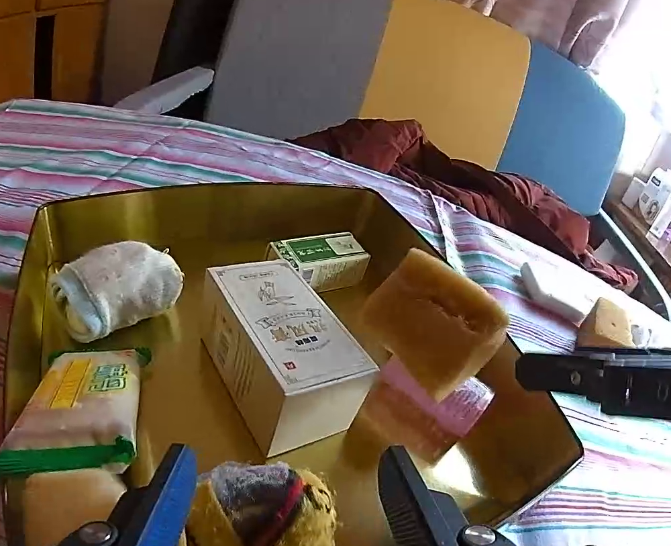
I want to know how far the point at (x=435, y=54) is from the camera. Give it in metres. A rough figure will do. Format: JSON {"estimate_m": 0.92}
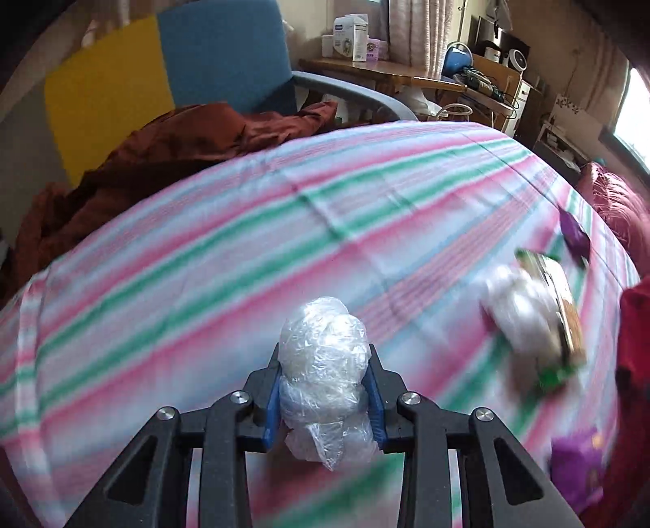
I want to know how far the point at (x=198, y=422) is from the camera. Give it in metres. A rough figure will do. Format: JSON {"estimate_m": 0.07}
